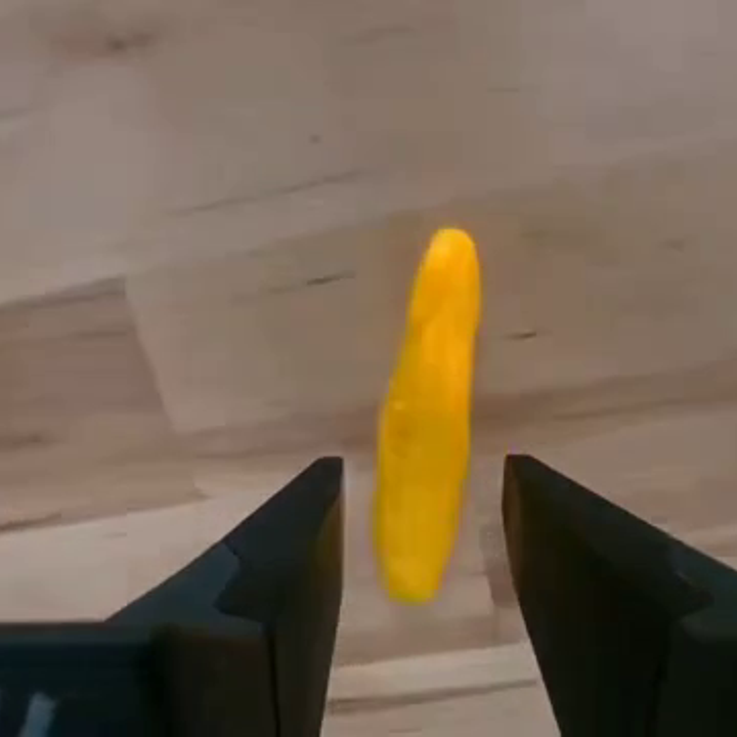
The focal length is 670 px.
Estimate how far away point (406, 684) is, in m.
0.142
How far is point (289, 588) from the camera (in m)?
0.065
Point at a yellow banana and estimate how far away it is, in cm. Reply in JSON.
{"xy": [426, 406], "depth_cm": 10.5}
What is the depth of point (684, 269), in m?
0.108
